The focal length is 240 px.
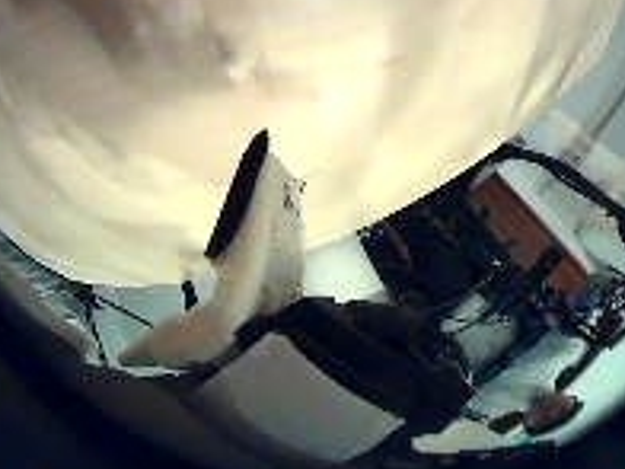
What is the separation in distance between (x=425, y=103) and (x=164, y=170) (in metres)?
0.153

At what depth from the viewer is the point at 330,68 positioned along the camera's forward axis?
8.2cm

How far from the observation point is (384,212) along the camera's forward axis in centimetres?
29.0

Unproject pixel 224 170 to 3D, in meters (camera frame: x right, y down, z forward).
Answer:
(-0.046, -0.029, 0.128)

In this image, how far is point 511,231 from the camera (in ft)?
4.672

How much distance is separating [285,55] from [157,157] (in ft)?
0.261

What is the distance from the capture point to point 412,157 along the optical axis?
18.9cm

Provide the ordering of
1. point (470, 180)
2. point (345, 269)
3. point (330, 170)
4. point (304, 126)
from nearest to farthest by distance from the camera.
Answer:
1. point (304, 126)
2. point (330, 170)
3. point (345, 269)
4. point (470, 180)

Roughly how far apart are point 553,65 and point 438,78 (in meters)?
0.236

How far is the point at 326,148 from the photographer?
0.134 m

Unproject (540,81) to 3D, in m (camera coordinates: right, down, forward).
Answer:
(0.276, -0.131, 0.177)

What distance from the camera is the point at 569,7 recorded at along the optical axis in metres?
0.078

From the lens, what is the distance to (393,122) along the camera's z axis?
133mm

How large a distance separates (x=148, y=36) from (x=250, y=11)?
36mm

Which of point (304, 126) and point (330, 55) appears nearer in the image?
point (330, 55)

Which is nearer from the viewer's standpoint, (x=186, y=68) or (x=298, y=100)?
(x=186, y=68)

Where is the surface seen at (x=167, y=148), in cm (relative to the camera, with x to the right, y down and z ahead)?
(-6.6, -2.9, 10.4)

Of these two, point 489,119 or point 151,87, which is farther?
point 489,119

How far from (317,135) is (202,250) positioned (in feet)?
0.531

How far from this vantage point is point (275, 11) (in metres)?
0.054

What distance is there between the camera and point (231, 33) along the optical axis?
0.192ft

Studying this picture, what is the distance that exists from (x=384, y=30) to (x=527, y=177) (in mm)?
1800

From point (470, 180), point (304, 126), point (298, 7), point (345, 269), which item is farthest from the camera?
point (470, 180)
